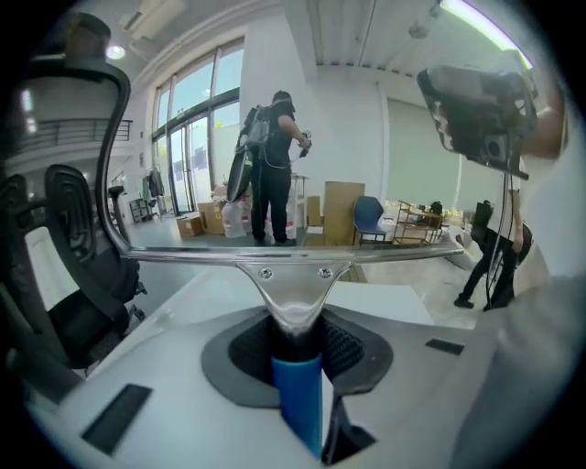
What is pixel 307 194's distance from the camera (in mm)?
2144

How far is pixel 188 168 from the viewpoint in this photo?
269.7 centimetres

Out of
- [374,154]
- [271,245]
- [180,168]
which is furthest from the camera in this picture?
[180,168]

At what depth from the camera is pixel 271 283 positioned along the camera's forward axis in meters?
0.09

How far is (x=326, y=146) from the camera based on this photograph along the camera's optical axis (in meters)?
1.85

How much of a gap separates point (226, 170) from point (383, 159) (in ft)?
9.52

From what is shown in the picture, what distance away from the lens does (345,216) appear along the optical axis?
6.856 ft

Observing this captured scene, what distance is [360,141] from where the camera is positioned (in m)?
1.72

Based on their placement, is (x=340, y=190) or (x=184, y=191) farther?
(x=184, y=191)

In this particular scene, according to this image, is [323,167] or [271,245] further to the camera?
[323,167]

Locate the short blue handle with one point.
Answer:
[299, 404]

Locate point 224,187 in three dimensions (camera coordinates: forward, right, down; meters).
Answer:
(2.001, -1.071, -0.776)

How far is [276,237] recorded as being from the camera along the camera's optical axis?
135.9cm

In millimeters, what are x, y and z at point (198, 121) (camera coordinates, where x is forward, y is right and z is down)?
(2278, -2180, -2667)

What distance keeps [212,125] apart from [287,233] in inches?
117.51

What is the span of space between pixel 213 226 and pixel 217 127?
2246 mm

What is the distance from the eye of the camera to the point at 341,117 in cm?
163.8

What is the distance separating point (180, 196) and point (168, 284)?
3.21 meters
